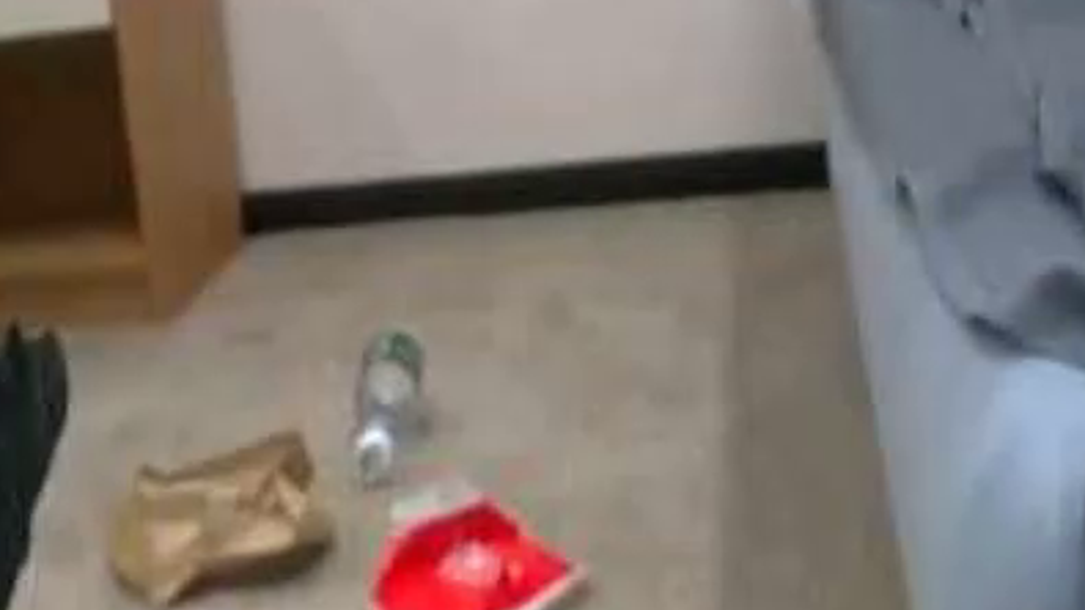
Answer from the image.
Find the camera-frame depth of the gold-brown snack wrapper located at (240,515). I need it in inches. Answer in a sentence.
I'd estimate 41.5in.

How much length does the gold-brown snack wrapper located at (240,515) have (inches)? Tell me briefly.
around 6.7in

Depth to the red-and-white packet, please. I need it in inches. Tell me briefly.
37.2in from the camera.

